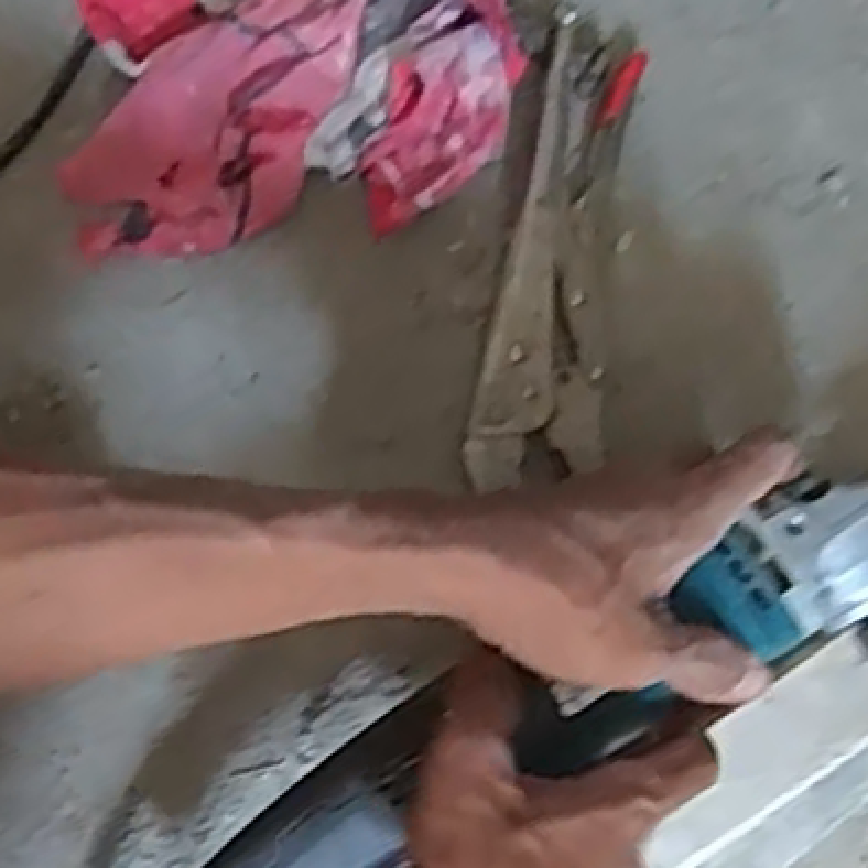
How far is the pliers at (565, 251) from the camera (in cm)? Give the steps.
Edges: (584, 16), (488, 492)
Real size across the line of sight: about 21.3 cm
Size in the image = sqrt((584 - 488)^2 + (492 - 16)^2) = 486 px
Focal length: about 1300 px
Distance from the camera = focal length * real size / size in the image = 1300 * 21.3 / 486 = 57.0 cm
